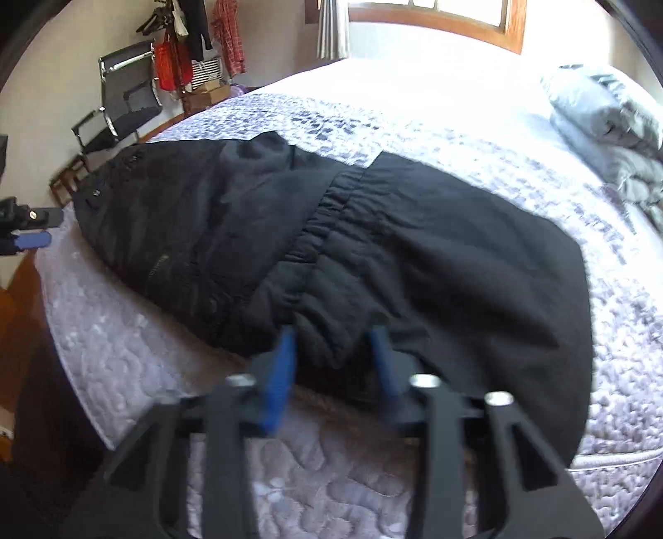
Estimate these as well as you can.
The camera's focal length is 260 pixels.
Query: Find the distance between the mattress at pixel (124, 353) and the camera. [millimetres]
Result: 158 millimetres
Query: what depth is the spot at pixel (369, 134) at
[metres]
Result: 0.423 metres
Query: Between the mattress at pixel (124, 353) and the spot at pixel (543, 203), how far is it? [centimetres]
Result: 58.7 centimetres
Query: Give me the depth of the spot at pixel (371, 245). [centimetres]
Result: 15.9 centimetres
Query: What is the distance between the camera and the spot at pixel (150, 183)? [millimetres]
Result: 236 millimetres
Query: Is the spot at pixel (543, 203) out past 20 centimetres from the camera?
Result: yes
